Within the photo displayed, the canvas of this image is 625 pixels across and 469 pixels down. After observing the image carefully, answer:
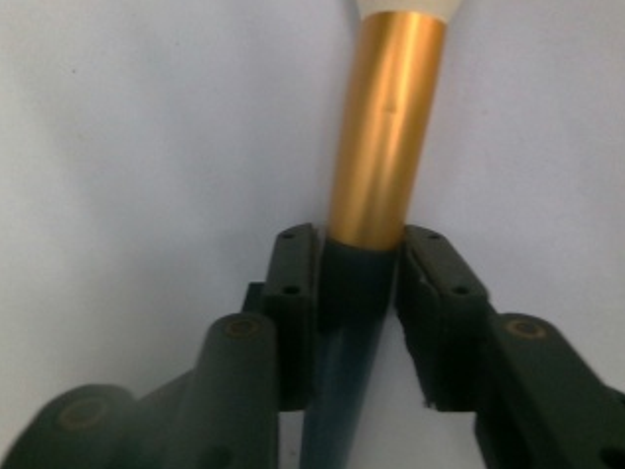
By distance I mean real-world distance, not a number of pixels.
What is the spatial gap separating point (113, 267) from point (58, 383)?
1.52 inches

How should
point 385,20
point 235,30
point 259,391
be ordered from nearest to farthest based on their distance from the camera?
point 259,391
point 385,20
point 235,30

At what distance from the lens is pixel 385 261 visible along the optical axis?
0.082 m

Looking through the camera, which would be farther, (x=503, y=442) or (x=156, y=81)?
(x=156, y=81)

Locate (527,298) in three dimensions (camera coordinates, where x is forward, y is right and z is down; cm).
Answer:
(10.8, 5.5, 1.6)

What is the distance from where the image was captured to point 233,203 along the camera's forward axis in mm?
106

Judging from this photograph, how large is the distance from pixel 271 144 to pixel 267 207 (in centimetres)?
1.5

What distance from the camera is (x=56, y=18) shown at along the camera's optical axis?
98 mm

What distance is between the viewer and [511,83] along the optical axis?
0.321 ft

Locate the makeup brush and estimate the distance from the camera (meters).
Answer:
(385, 136), 0.073 meters

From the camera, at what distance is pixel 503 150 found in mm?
101

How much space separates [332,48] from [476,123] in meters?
0.038

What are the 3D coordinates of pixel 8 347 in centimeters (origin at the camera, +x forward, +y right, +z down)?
(11.6, -8.2, 3.1)

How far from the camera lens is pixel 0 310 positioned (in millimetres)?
114

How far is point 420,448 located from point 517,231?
65mm

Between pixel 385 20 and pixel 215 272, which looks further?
pixel 215 272

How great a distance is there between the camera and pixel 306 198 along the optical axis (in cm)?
10.5

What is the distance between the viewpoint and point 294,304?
69mm
